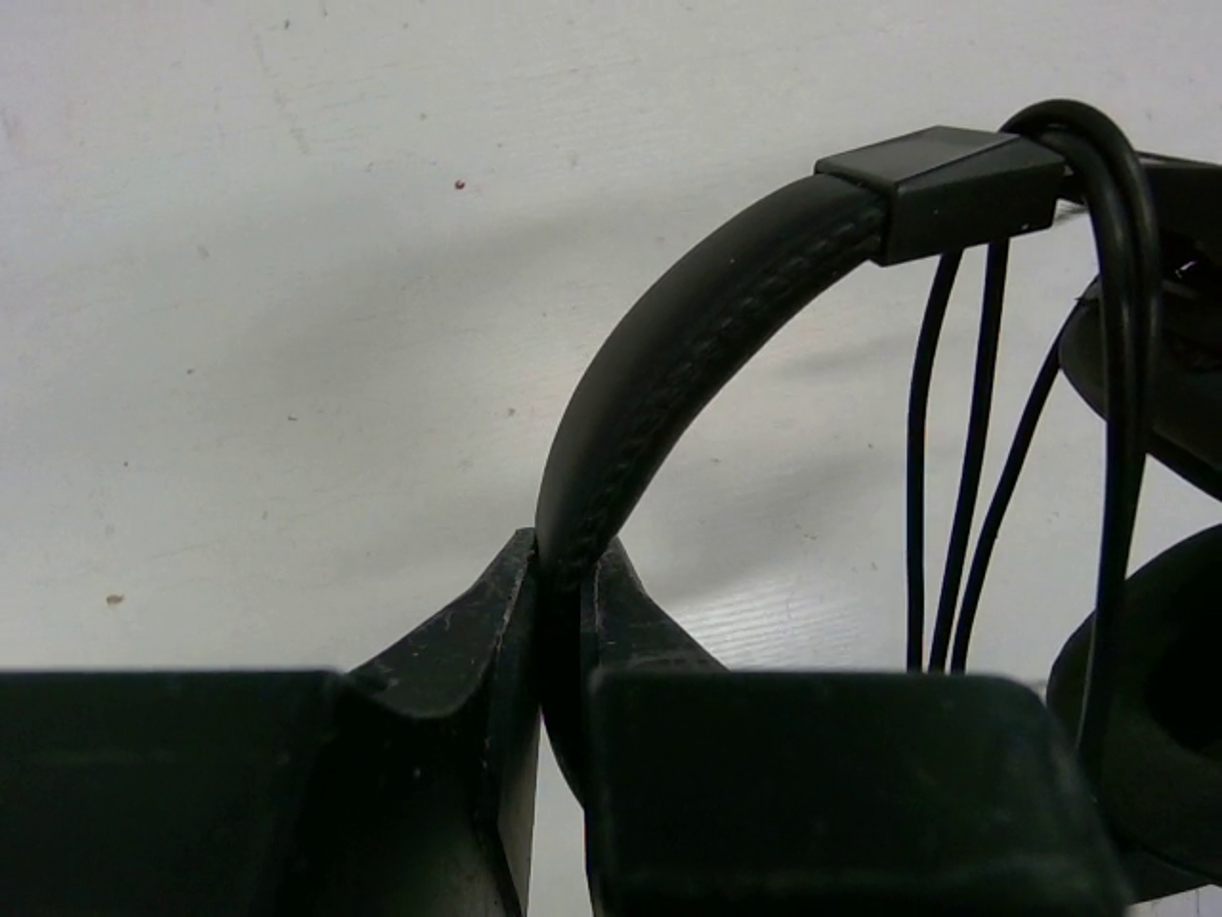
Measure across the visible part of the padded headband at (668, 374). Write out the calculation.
True size ≈ 6.8 cm
Edge pixels: (534, 524), (843, 180)
Size in the image = √((843 − 534)² + (524 − 180)²) = 462 px
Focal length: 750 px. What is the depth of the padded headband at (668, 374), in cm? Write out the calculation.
Depth = focal length × true size ÷ size in the image = 750 × 6.8 ÷ 462 = 11.0 cm
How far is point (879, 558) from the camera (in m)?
0.350
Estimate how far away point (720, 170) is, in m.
0.349
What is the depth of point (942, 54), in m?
0.362
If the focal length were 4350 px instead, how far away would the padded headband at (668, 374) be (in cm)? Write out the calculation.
Depth = focal length × true size ÷ size in the image = 4350 × 6.8 ÷ 462 = 64.0 cm
